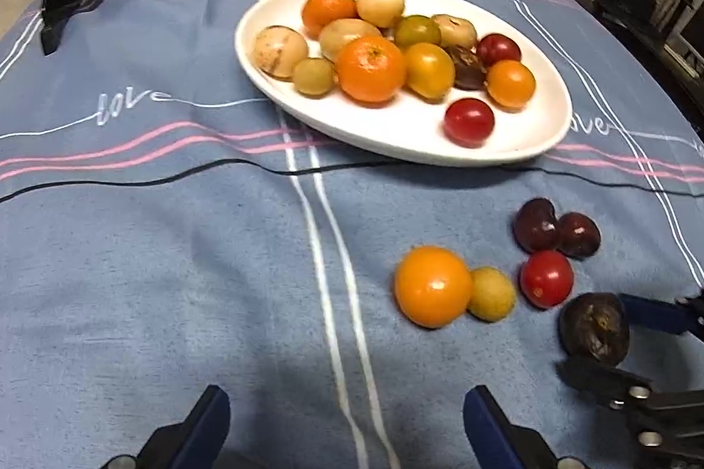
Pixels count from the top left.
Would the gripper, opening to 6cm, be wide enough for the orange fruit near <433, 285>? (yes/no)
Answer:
yes
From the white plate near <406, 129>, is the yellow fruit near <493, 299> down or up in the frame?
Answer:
down
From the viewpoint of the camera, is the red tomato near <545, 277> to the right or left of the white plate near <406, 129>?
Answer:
right
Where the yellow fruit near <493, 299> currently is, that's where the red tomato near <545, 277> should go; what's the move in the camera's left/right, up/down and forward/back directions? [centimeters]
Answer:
left by 3.3cm, down by 1.1cm, back by 0.6cm
